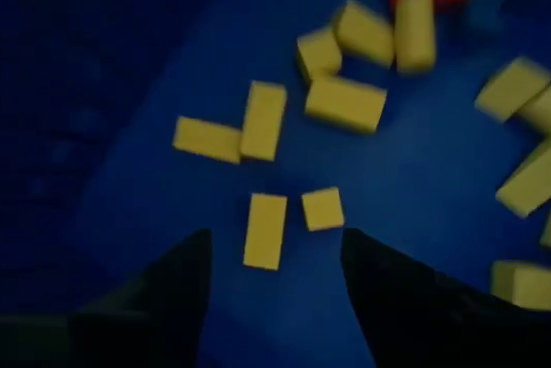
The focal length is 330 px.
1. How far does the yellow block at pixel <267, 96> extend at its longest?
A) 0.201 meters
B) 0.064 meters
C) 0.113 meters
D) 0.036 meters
B) 0.064 meters
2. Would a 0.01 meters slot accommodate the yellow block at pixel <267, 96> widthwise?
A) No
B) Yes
A) No
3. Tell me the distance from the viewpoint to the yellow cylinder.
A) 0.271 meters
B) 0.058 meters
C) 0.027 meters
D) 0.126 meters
A) 0.271 meters
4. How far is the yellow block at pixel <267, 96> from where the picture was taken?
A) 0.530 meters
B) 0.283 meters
B) 0.283 meters
